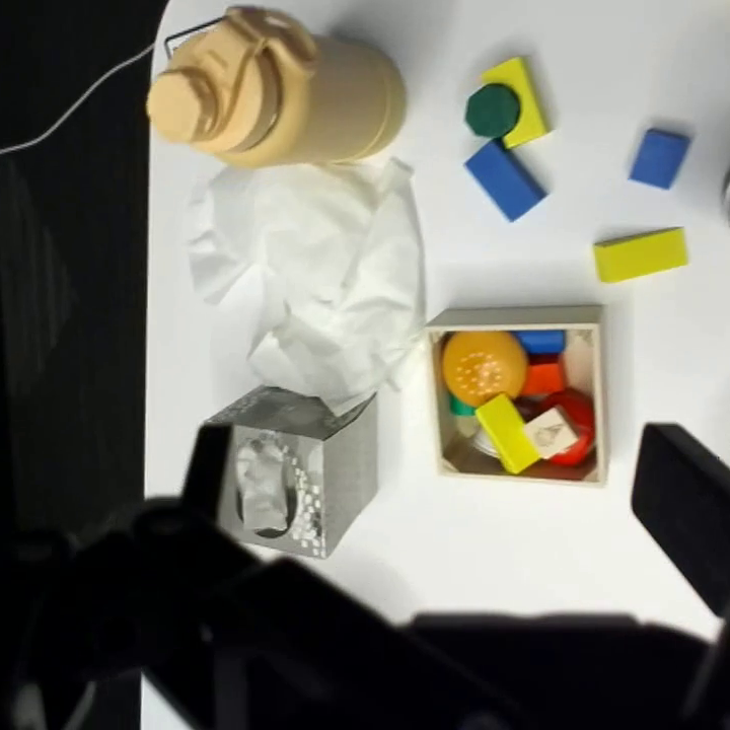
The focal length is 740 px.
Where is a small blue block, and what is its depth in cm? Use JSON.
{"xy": [496, 168], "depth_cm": 57.9}
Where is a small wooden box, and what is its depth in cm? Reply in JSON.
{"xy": [464, 459], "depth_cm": 63.1}
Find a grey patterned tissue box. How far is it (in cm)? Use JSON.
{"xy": [298, 490], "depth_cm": 60.4}
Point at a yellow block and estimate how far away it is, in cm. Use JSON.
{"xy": [632, 257], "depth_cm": 55.8}
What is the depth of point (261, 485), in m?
0.61
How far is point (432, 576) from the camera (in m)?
0.72
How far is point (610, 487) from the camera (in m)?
0.62
